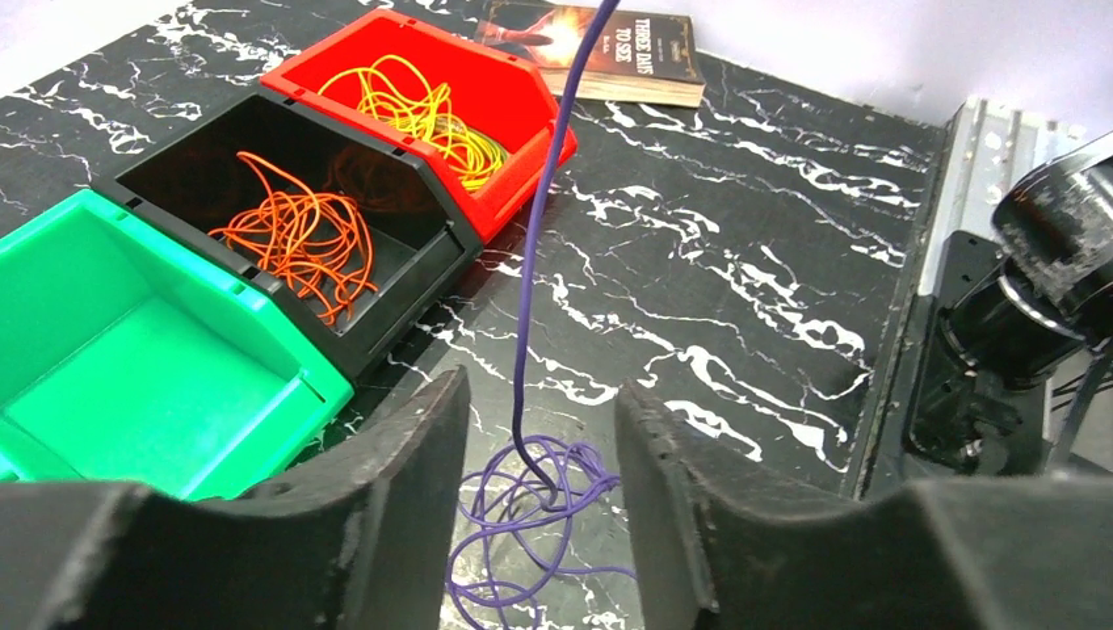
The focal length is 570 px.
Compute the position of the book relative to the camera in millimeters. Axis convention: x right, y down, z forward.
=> (87, -225, 506)
